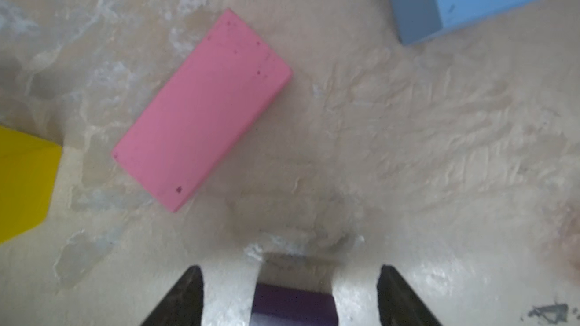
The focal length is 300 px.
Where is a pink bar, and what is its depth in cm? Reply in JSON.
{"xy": [230, 77], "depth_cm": 9.8}
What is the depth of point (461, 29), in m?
0.113
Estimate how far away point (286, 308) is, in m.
0.105
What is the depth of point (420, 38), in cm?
9.8
